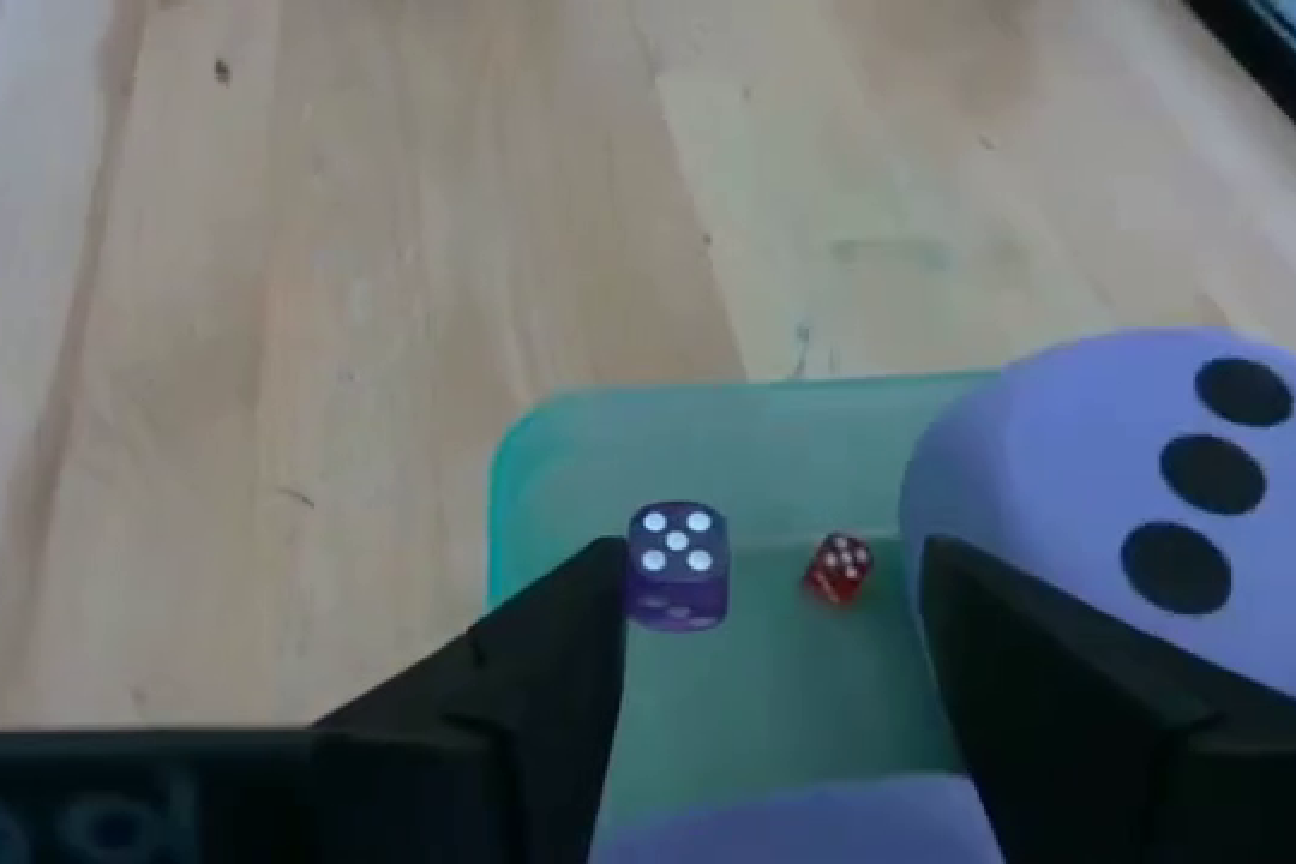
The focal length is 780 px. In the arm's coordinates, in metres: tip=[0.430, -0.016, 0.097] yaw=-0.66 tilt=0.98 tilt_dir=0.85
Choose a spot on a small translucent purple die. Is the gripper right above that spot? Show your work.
Small translucent purple die: at (678, 567)
Spot straight below the gripper: (707, 728)
Gap right in the picture ≈ -0.013 m
Gap up in the picture ≈ -0.004 m
Picture right, in the arm's axes = (cos(yaw), sin(yaw)) = (cos(-0.66), sin(-0.66)) = (0.790, -0.613)
Picture up, in the arm's axes = (-sin(yaw), cos(yaw)) = (0.613, 0.790)
Move = gap right × picture right + gap up × picture up = -0.013 × (0.790, -0.613) + (-0.004) × (0.613, 0.790) = (-0.013, 0.005) m
Target = tip + move = (0.430, -0.016) + (-0.013, 0.005) = (0.417, -0.011) m
Distance to move = √((-0.013)² + 0.005²) = 0.014 m
Lined up (within 0.02 m)? 0.014 < 0.02, so yes
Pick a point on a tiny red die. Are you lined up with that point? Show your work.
Tiny red die: at (836, 570)
Spot straight below the gripper: (707, 728)
Gap right in the picture ≈ 0.034 m
Gap up in the picture ≈ 0.040 m
Picture right, in the arm's axes = (cos(yaw), sin(yaw)) = (cos(-0.66), sin(-0.66)) = (0.790, -0.613)
Picture up, in the arm's axes = (-sin(yaw), cos(yaw)) = (0.613, 0.790)
Move = gap right × picture right + gap up × picture up = 0.034 × (0.790, -0.613) + 0.040 × (0.613, 0.790) = (0.051, 0.011) m
Target = tip + move = (0.430, -0.016) + (0.051, 0.011) = (0.481, -0.005) m
Distance to move = √(0.051² + 0.011²) = 0.052 m
Lined up (within 0.02 m)? 0.052 ≥ 0.02, so no
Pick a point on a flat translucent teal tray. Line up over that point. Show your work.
Flat translucent teal tray: at (574, 457)
Spot straight below the gripper: (707, 728)
Gap right in the picture ≈ -0.036 m
Gap up in the picture ≈ 0.069 m
Picture right, in the arm's axes = (cos(yaw), sin(yaw)) = (cos(-0.66), sin(-0.66)) = (0.790, -0.613)
Picture up, in the arm's axes = (-sin(yaw), cos(yaw)) = (0.613, 0.790)
Move = gap right × picture right + gap up × picture up = -0.036 × (0.790, -0.613) + 0.069 × (0.613, 0.790) = (0.014, 0.077) m
Target = tip + move = (0.430, -0.016) + (0.014, 0.077) = (0.444, 0.061) m
Distance to move = √(0.014² + 0.077²) = 0.078 m
Lined up before the move (within 0.02 m)? 0.078 ≥ 0.02, so no
